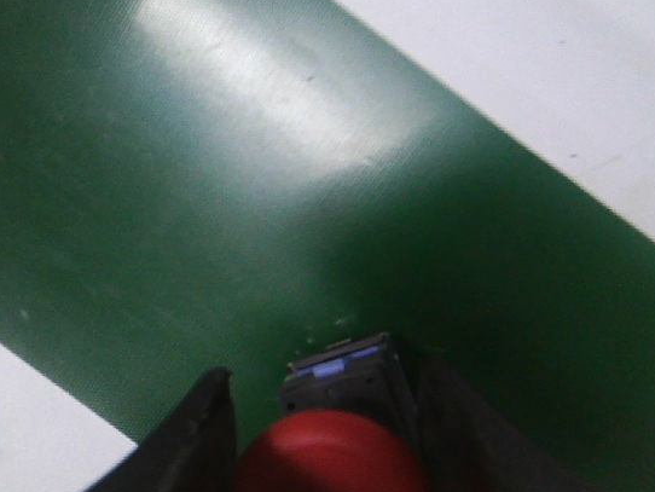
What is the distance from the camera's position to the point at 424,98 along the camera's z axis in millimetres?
179

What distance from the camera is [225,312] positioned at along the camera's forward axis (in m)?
0.189

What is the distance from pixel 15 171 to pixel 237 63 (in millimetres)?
79

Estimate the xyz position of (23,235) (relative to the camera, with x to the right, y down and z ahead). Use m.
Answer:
(-0.097, -0.003, 0.191)

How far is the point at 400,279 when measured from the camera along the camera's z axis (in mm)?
185

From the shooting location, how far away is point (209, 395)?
9.9 centimetres

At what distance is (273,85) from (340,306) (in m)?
0.071

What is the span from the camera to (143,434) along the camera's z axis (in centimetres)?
19.3

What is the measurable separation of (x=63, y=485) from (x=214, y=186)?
17.6 cm

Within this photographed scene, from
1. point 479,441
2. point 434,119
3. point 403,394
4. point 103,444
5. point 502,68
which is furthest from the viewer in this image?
point 103,444

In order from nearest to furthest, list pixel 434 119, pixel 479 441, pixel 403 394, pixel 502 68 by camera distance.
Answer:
pixel 479 441 < pixel 403 394 < pixel 434 119 < pixel 502 68

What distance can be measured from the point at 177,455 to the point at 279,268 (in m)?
0.107

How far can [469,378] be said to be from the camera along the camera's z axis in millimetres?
186

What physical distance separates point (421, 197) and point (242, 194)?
0.055 metres

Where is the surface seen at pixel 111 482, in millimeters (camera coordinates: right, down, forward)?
(-27, 30, 76)

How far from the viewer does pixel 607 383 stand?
0.602 feet

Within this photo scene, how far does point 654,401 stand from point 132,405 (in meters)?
0.163

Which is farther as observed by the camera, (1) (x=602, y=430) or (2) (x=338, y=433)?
(1) (x=602, y=430)

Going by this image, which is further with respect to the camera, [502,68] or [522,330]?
[502,68]

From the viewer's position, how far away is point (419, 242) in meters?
0.183

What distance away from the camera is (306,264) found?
18.6 centimetres

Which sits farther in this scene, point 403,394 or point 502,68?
point 502,68

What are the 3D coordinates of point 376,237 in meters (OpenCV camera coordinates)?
(0.015, -0.003, 0.184)
